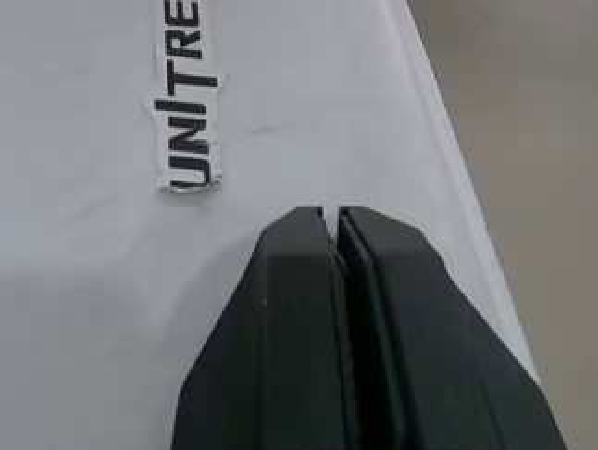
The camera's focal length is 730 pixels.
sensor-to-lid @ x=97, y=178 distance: 4.2 in
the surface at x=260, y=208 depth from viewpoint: 4.1 in
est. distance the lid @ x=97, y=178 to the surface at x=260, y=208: 1.0 in
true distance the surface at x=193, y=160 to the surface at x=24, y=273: 1.1 in
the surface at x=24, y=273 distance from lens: 3.9 in
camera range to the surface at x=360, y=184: 4.2 in
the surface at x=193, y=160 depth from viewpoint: 4.3 in
